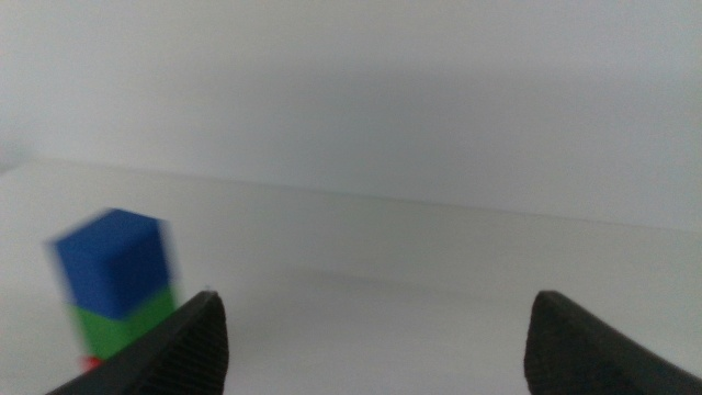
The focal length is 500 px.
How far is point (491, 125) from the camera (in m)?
0.56
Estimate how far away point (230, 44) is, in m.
0.59
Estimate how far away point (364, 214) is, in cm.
59.0
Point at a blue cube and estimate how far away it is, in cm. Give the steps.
Pixel: (111, 251)
Edge pixels: (101, 216), (131, 310)
Span in the image = √((131 - 101)² + (310 - 216)²) = 99 px
Real span ≈ 6.8 cm
Depth = focal length × real span / span in the image = 500 × 6.8 / 99 = 34.3 cm
